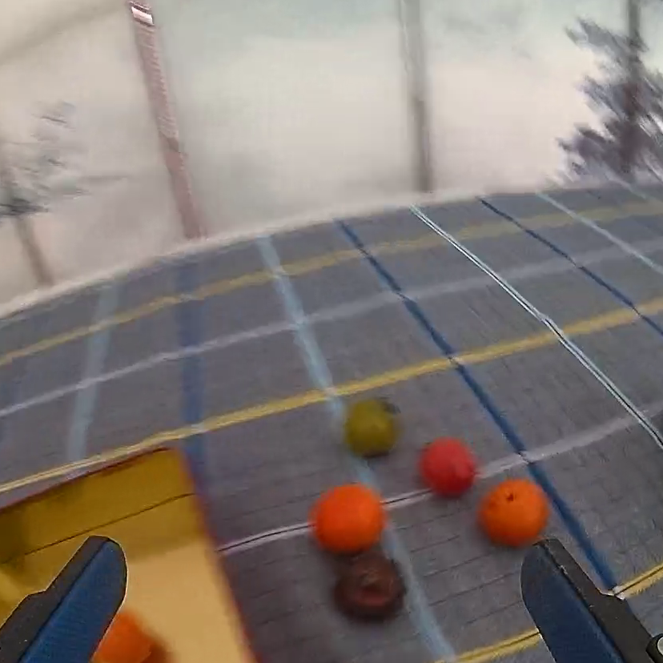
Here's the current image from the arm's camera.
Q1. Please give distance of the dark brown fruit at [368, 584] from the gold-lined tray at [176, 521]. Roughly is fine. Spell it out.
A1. One hundred thirty-five millimetres

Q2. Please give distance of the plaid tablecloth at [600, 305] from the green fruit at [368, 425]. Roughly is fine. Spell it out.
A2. Two hundred eighty-five millimetres

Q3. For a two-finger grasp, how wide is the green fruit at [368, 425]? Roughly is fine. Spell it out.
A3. Thirty-six millimetres

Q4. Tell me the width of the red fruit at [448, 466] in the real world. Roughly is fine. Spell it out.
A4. Thirty-five millimetres

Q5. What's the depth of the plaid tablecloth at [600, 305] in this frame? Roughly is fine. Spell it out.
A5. Four hundred sixteen millimetres

